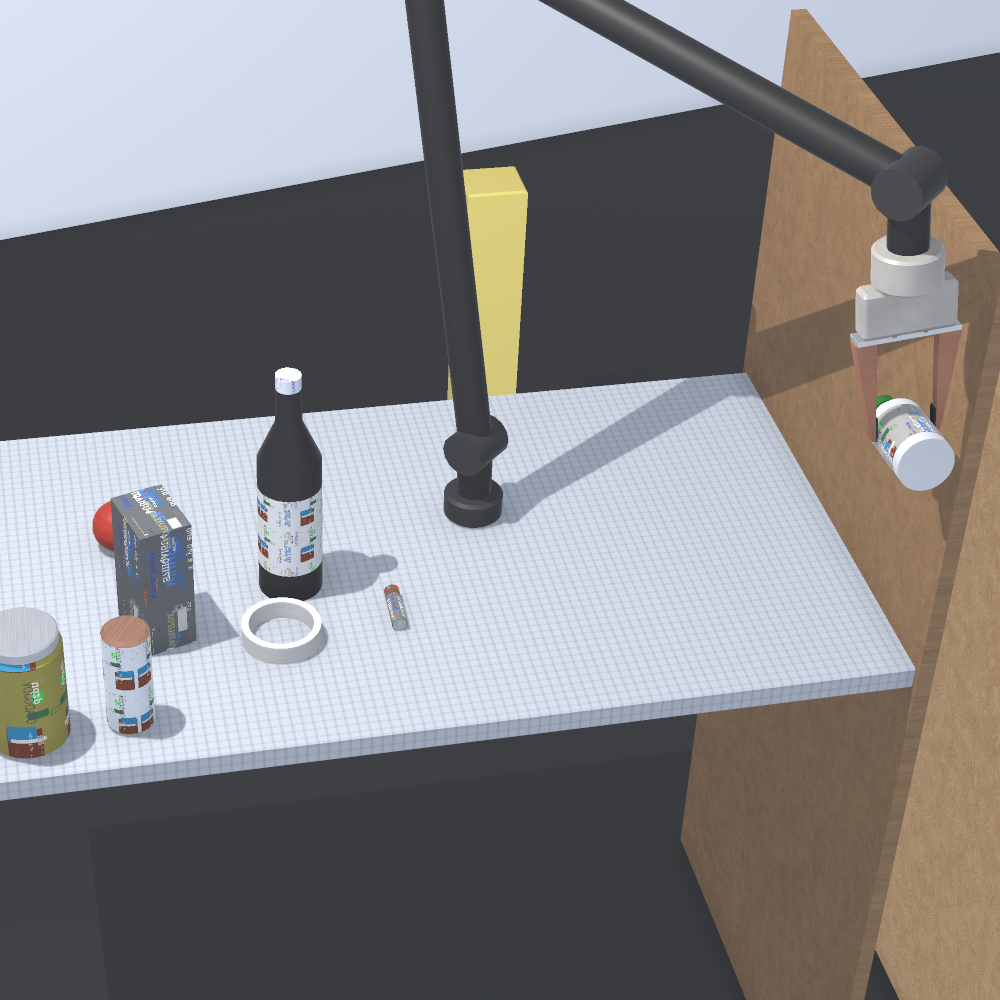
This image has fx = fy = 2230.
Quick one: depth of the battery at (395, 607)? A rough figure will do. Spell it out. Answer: two hundred sixty-three centimetres
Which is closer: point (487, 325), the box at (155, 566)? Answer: the box at (155, 566)
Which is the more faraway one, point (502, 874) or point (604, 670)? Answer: point (502, 874)
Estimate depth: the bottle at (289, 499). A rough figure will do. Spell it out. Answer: two hundred fifty-seven centimetres
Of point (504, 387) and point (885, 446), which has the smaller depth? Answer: point (885, 446)
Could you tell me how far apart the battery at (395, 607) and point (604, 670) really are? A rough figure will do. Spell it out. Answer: twenty-six centimetres
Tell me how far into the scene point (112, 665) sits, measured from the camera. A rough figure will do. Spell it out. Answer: two hundred forty centimetres
